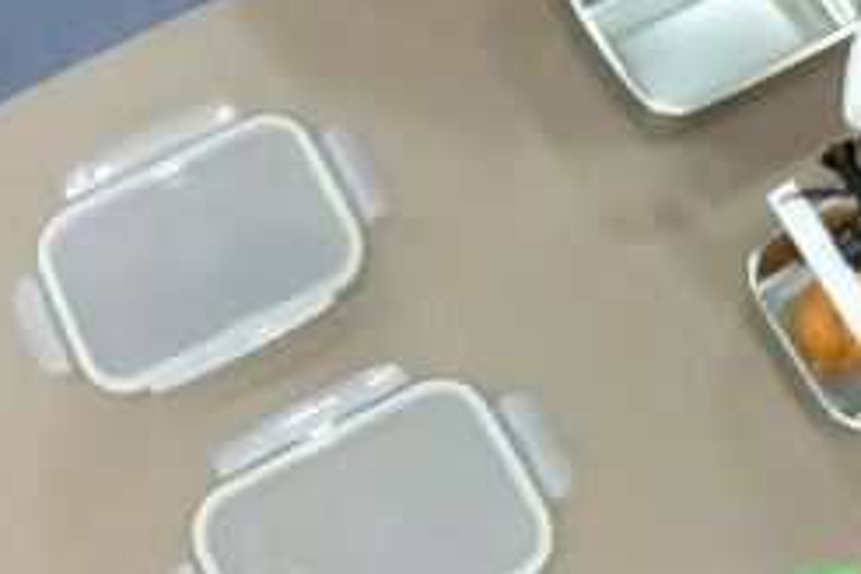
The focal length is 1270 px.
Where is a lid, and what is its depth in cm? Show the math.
Pixel: (194, 253)
Edges: (56, 314), (335, 183)
Apparent size = √((335 − 56)² + (314 − 183)²) = 308 px
Physical size ≈ 19.0 cm
Depth = focal length × physical size / apparent size = 1270 × 19.0 / 308 = 78.3 cm
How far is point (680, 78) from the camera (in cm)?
80.1
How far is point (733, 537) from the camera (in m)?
0.705
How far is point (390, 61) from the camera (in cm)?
81.3
